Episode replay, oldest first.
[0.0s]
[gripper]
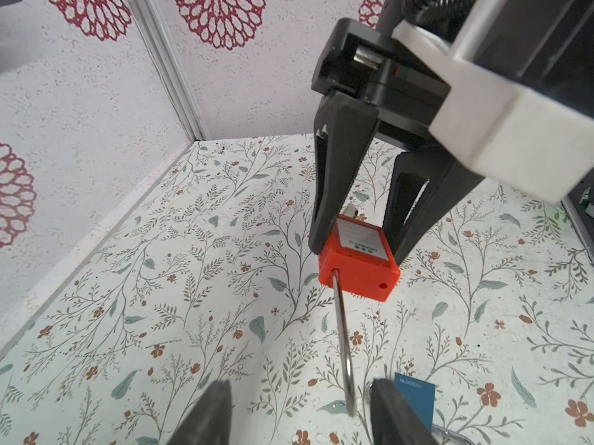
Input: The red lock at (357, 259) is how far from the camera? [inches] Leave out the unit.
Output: 6.0
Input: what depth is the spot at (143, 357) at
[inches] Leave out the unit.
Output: 14.5
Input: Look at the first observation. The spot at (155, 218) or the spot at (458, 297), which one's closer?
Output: spot at (458, 297)
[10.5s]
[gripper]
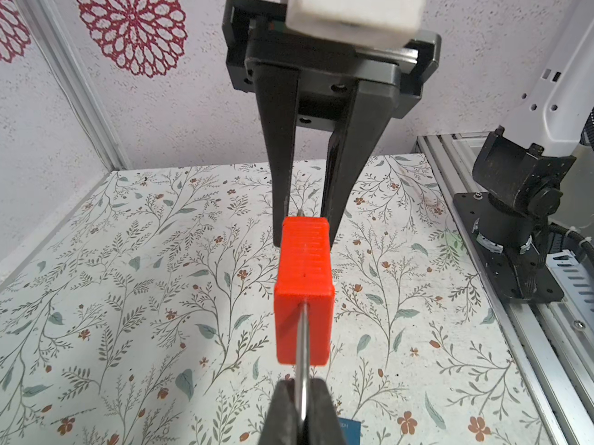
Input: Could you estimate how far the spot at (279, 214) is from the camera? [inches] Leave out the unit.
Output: 6.0
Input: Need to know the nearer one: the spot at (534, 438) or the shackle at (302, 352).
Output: shackle at (302, 352)
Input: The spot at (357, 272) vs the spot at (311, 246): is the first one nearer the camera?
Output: No
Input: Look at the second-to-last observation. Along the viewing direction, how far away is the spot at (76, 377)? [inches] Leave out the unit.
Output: 14.6
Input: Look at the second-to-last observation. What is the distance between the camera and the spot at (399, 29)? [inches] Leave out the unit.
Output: 5.6
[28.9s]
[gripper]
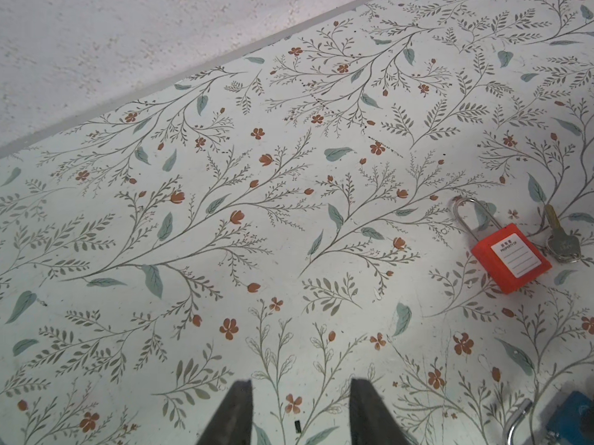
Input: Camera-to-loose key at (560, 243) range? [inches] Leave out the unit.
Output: 10.8
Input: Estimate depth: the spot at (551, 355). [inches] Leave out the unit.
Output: 9.5
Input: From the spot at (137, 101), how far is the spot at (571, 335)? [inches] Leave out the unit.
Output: 20.8
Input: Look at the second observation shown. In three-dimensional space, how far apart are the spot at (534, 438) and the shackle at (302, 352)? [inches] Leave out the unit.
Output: 12.3
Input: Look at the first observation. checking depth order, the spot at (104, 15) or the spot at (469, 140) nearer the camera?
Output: spot at (469, 140)
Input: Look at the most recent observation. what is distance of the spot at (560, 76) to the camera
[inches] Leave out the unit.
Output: 14.5
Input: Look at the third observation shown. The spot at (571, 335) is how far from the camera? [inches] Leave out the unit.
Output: 9.7
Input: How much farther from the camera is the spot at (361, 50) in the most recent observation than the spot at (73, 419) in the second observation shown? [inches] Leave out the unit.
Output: 3.6
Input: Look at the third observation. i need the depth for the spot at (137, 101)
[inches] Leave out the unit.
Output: 16.5
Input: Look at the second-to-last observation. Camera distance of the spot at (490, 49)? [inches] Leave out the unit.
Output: 22.5
